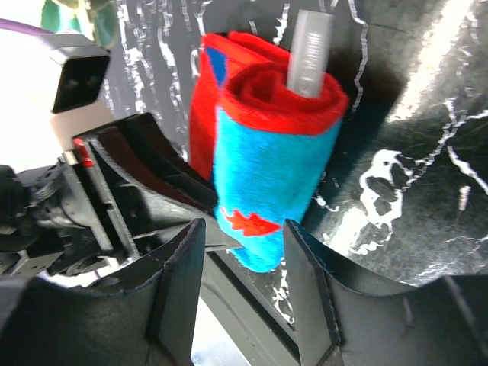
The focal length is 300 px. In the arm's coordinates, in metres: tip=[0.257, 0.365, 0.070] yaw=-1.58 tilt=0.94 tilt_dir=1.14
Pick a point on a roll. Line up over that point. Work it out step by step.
Roll: pixel (267, 183)
Going straight down, the gripper lands at: (276, 208)
Offset right in the picture ≈ 0.000 m
Offset up in the picture ≈ 0.018 m
Picture right, in the arm's axes = (cos(yaw), sin(yaw)) = (cos(-1.58), sin(-1.58)) = (-0.009, -1.000)
Picture up, in the arm's axes = (-sin(yaw), cos(yaw)) = (1.000, -0.009)
Move = offset right × picture right + offset up × picture up = 0.000 × (-0.009, -1.000) + 0.018 × (1.000, -0.009) = (0.018, 0.000) m
Goal = tip + move = (0.257, 0.365) + (0.018, 0.000) = (0.275, 0.365) m
Distance to move = √(0.018² + 0.000²) = 0.018 m
Lined up already (within 0.02 m)? 0.018 < 0.02, so yes
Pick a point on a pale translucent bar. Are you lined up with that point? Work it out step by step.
Pale translucent bar: pixel (309, 49)
Going straight down, the gripper lands at: (276, 208)
Offset right in the picture ≈ 0.006 m
Offset up in the picture ≈ 0.078 m
Picture right, in the arm's axes = (cos(yaw), sin(yaw)) = (cos(-1.58), sin(-1.58)) = (-0.009, -1.000)
Picture up, in the arm's axes = (-sin(yaw), cos(yaw)) = (1.000, -0.009)
Move = offset right × picture right + offset up × picture up = 0.006 × (-0.009, -1.000) + 0.078 × (1.000, -0.009) = (0.078, -0.007) m
Goal = tip + move = (0.257, 0.365) + (0.078, -0.007) = (0.335, 0.358) m
Distance to move = √(0.078² + (-0.007)²) = 0.078 m
Lined up (within 0.02 m)? 0.078 ≥ 0.02, so no
